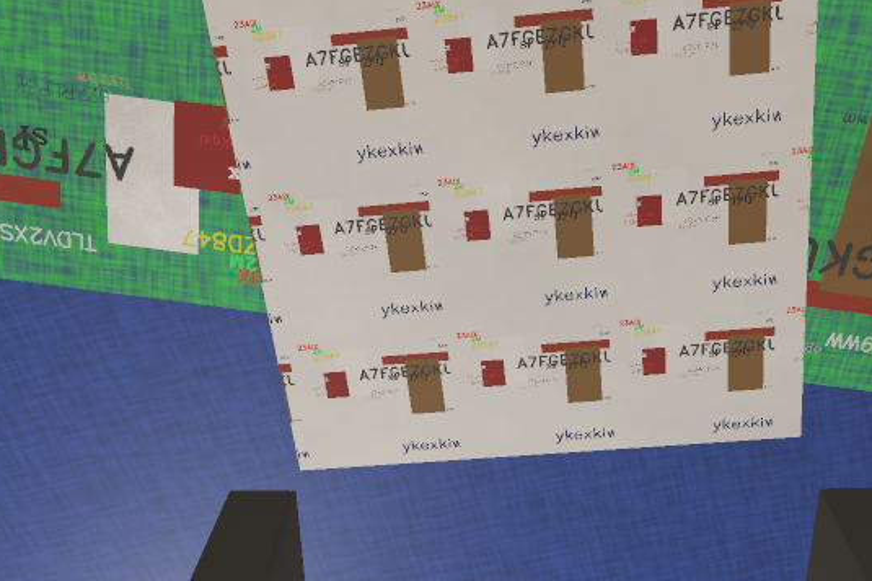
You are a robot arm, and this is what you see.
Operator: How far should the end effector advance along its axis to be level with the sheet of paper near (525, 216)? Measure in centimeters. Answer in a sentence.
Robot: For the fingertips to be even with the sheet of paper near (525, 216), the arm must advance 23.7 centimeters.
